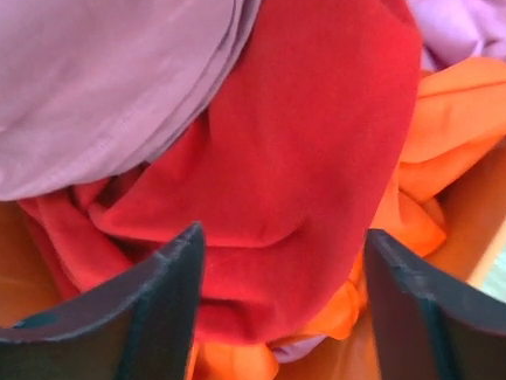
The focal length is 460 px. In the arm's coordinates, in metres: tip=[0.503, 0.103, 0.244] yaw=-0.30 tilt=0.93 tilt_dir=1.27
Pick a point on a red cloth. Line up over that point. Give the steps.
Red cloth: pixel (282, 170)
Going straight down, the gripper lands at: (288, 228)
Offset right in the image ≈ -0.003 m
Offset up in the image ≈ 0.029 m
Image right, in the arm's axes = (cos(yaw), sin(yaw)) = (cos(-0.30), sin(-0.30)) = (0.955, -0.296)
Image up, in the arm's axes = (-sin(yaw), cos(yaw)) = (0.296, 0.955)
Move = offset right * image right + offset up * image up = -0.003 * (0.955, -0.296) + 0.029 * (0.296, 0.955) = (0.006, 0.029) m
Goal = tip + move = (0.503, 0.103) + (0.006, 0.029) = (0.509, 0.132) m
Length of the move = sqrt(0.006^2 + 0.029^2) = 0.030 m
Lined up before moving (within 0.02 m)? 0.030 >= 0.02, so no
